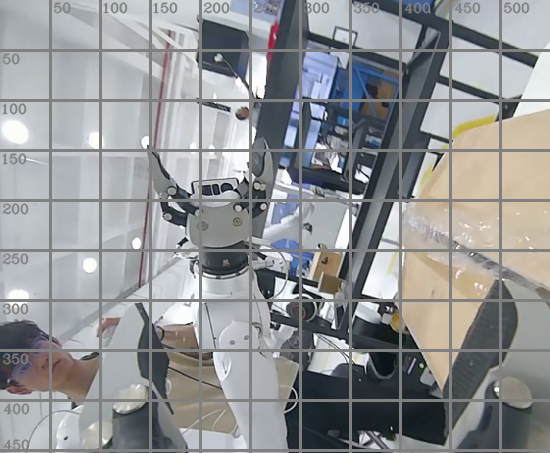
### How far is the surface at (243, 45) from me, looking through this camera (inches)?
145.4

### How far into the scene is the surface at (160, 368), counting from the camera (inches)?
3.8

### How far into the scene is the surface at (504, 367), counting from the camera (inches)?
2.6

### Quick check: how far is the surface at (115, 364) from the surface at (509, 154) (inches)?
12.2

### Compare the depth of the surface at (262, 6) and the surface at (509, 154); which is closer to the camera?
surface at (509, 154)

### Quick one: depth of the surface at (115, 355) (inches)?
3.8

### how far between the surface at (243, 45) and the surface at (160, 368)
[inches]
159.7

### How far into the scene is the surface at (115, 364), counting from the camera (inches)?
3.7

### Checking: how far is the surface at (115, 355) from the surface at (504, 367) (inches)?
3.9

